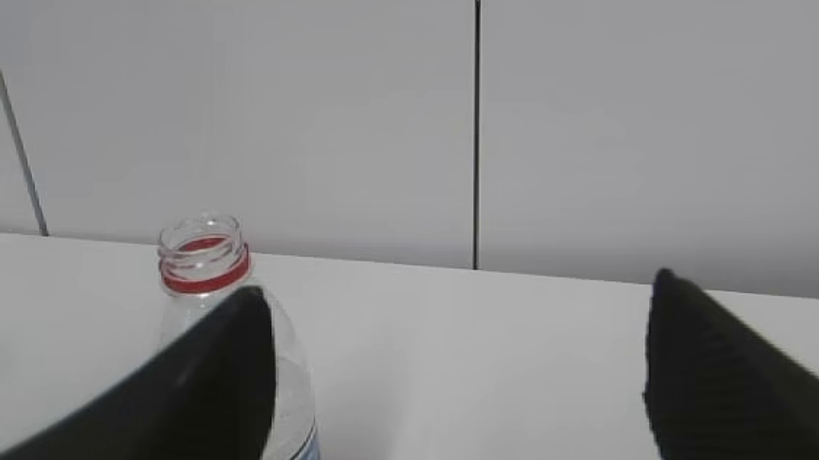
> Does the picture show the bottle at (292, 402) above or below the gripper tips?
The bottle at (292, 402) appears below the gripper tips in the picture.
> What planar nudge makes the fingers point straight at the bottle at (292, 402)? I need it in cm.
The sideways and vertical offset from the gripper's axis to the bottle at (292, 402) is 7 cm to the left and 13 cm down.
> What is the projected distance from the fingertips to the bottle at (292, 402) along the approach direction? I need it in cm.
Measured along the approach axis, the fingertips are short of the bottle at (292, 402) by 13 cm.
